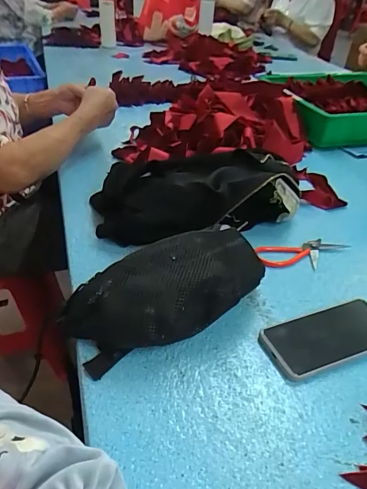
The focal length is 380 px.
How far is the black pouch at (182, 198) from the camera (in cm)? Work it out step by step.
Edge pixels: (90, 206), (299, 182)
Physical size ≈ 36.1 cm
Apparent size = √((299 - 90)² + (206 - 182)²) = 210 px
Depth = focal length · physical size / apparent size = 380 · 36.1 / 210 = 65.3 cm
